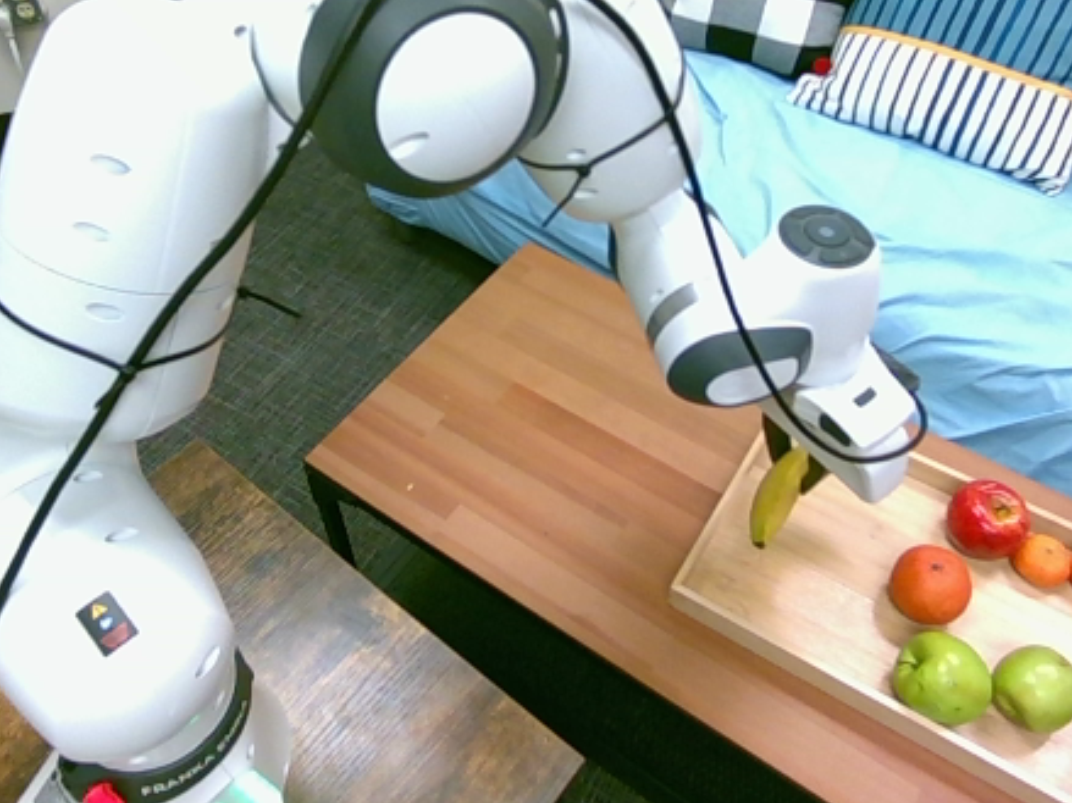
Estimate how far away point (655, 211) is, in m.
0.566
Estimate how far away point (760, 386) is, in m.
0.737
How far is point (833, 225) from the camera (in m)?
0.725
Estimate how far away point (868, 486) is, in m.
0.827
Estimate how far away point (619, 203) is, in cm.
55.7
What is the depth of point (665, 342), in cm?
75.4
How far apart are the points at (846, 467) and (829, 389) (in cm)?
9.3
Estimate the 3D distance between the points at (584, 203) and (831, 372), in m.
0.325
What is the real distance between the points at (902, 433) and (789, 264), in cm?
20.4
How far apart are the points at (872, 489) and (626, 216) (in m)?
0.406
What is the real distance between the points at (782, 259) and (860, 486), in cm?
25.0
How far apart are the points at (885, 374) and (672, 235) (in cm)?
21.2
